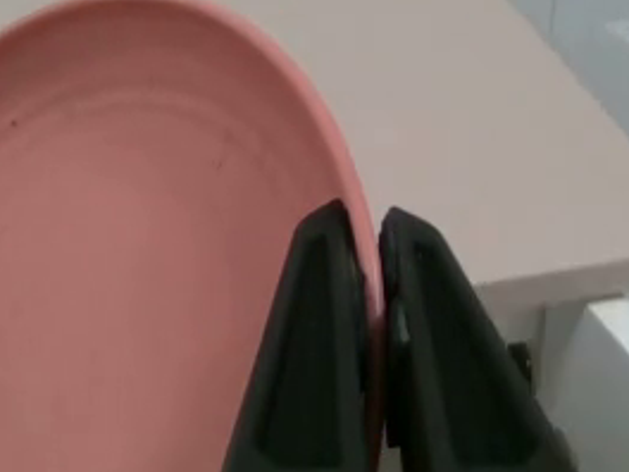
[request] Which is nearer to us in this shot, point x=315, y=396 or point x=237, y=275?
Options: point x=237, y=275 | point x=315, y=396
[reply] point x=315, y=396
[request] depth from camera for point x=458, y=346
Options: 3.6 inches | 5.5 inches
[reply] 3.6 inches
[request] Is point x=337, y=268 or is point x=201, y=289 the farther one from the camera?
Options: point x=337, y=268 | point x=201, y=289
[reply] point x=201, y=289
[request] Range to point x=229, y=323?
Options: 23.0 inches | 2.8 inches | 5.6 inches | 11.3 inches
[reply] 5.6 inches
